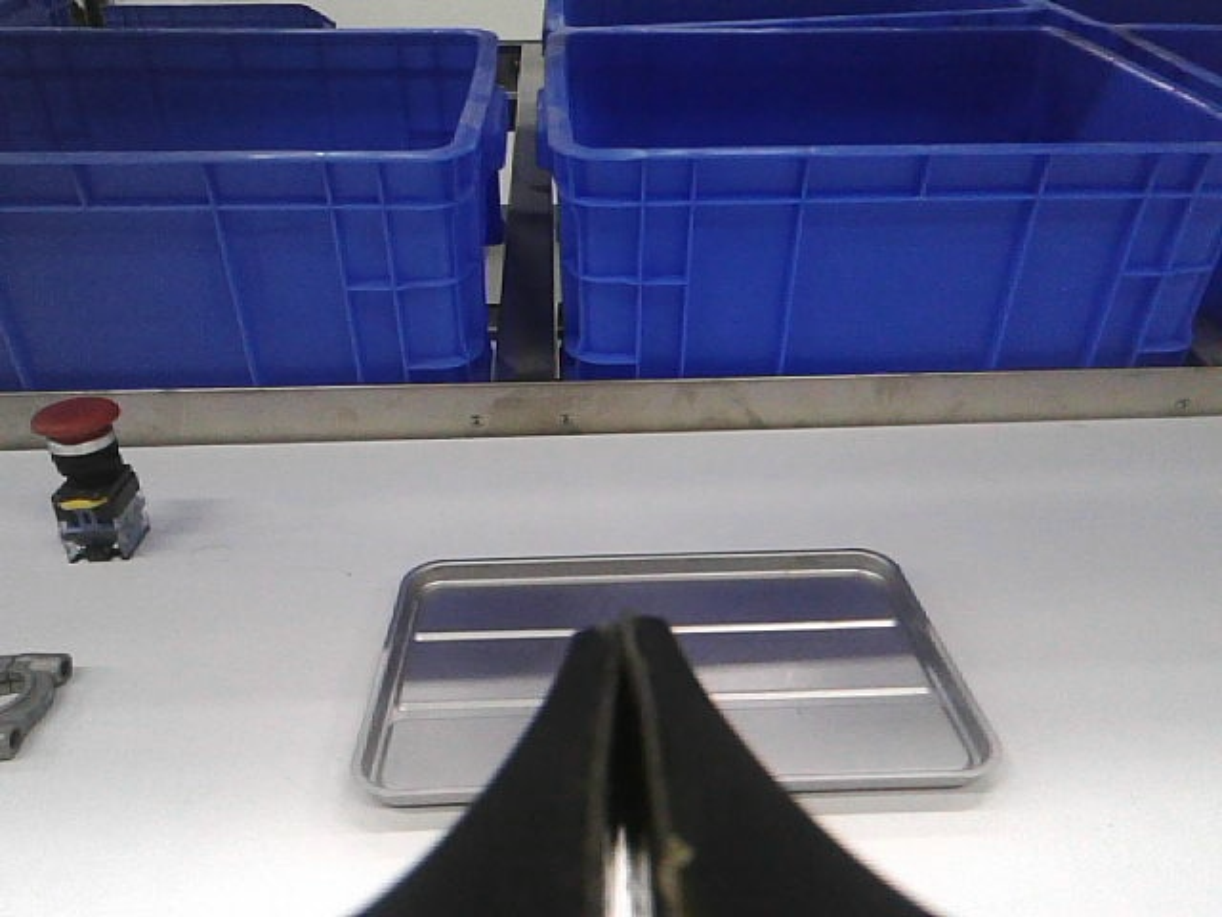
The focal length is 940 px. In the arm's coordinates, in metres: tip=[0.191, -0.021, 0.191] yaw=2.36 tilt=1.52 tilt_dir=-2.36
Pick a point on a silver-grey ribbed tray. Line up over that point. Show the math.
Silver-grey ribbed tray: at (802, 671)
Where the gripper would land: below the image
Offset right in the image ≈ 0.079 m
Offset up in the image ≈ 0.231 m
Image right, in the arm's axes = (cos(yaw), sin(yaw)) = (cos(2.36), sin(2.36)) = (-0.710, 0.704)
Image up, in the arm's axes = (-sin(yaw), cos(yaw)) = (-0.704, -0.710)
Move = offset right × image right + offset up × image up = 0.079 × (-0.710, 0.704) + 0.231 × (-0.704, -0.710) = (-0.219, -0.108) m
Goal = tip + move = (0.191, -0.021) + (-0.219, -0.108) = (-0.028, -0.129) m
Distance to move = √((-0.219)² + (-0.108)²) = 0.244 m
Lined up to begin with (within 0.02 m)? 0.244 ≥ 0.02, so no
